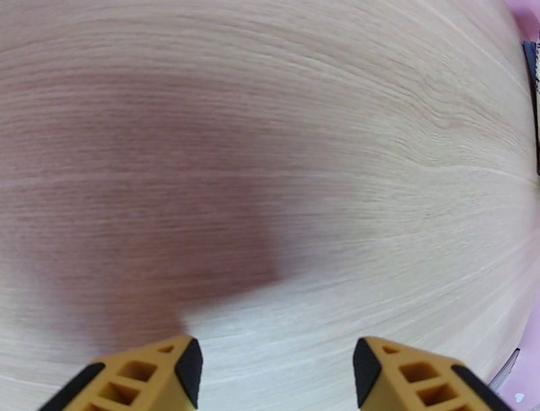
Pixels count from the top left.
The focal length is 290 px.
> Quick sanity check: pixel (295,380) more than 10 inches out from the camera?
No.
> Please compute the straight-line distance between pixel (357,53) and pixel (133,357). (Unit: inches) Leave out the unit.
5.9
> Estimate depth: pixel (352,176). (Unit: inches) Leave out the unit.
4.7
